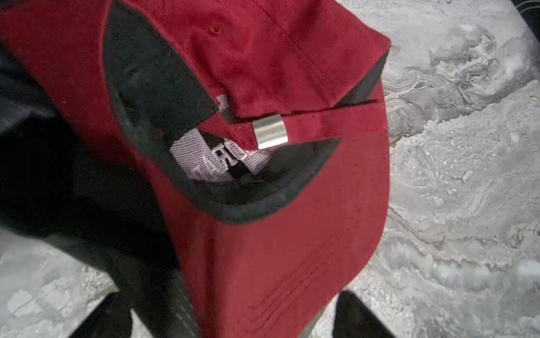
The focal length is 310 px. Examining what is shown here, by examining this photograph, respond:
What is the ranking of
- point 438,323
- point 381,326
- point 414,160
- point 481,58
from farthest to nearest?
point 481,58, point 414,160, point 438,323, point 381,326

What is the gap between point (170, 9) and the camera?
0.17 metres

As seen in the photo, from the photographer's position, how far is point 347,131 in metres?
0.21

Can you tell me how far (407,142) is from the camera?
0.938ft

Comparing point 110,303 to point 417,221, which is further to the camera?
point 417,221

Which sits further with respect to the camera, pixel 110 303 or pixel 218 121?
pixel 218 121

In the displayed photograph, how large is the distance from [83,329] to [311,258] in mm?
135

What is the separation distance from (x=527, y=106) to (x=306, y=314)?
1.082 ft

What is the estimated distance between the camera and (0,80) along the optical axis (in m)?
0.11

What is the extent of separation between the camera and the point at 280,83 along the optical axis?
0.21m

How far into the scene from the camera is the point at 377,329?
0.273ft

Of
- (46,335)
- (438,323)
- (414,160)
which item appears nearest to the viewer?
(46,335)

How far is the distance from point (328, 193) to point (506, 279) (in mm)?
195

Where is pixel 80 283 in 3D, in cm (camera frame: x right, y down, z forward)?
(-10.8, 6.0, 17.3)

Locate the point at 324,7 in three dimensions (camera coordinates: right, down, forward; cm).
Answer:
(3.3, -9.5, 19.1)

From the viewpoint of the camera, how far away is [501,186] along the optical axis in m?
0.32

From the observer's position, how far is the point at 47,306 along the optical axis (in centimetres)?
16.6

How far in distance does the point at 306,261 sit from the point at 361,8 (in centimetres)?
23.1

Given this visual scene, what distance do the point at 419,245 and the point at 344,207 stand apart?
3.79 inches

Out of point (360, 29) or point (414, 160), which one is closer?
point (360, 29)

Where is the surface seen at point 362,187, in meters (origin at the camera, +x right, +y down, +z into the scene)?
(0.059, 0.010, 0.217)

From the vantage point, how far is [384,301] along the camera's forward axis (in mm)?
248

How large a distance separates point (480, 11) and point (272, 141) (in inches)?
12.54
